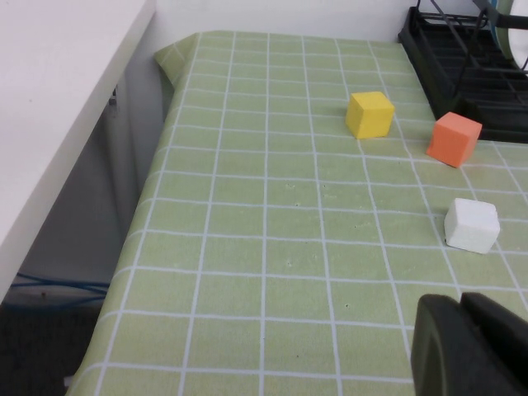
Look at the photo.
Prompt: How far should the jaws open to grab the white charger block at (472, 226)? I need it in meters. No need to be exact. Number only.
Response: 0.05

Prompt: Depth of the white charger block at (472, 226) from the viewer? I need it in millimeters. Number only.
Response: 404

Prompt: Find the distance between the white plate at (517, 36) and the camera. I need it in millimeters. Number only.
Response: 639

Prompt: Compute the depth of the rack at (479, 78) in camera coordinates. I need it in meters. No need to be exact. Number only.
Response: 0.67

